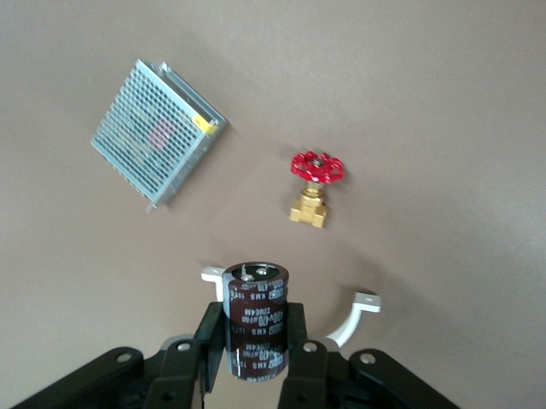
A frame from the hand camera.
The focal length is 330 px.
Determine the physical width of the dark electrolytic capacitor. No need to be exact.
1 in.
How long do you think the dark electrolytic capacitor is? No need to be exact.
2 in.
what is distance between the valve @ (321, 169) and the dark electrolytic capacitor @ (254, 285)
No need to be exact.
8 in.
